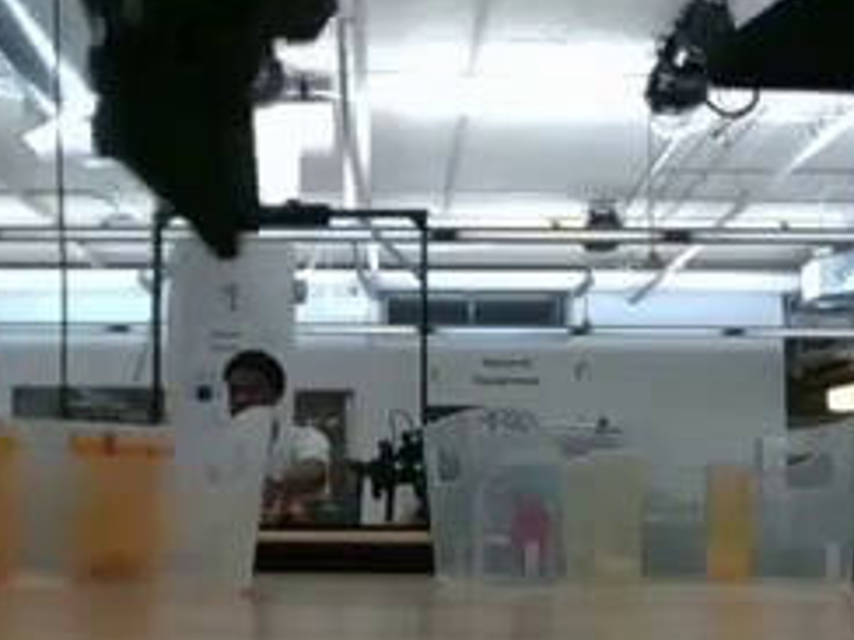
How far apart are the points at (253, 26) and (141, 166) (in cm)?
9.7
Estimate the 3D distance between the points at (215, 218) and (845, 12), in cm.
27.7
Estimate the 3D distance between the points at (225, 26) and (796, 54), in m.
0.23
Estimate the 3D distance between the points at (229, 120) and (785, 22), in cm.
23.0
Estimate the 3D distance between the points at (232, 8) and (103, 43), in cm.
6.5
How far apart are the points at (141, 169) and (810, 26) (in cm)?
28.9
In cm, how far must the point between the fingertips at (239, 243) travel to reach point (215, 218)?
3.0
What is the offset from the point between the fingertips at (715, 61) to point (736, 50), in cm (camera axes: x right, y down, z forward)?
0.0, 0.5, -3.0
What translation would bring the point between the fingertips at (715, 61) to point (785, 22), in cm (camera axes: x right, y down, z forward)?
1.7, -0.4, -4.0
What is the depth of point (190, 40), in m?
0.43
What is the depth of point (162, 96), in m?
0.44
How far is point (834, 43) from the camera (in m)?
0.46
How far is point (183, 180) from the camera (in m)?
0.52
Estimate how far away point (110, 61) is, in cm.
49.4
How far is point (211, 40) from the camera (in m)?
0.44
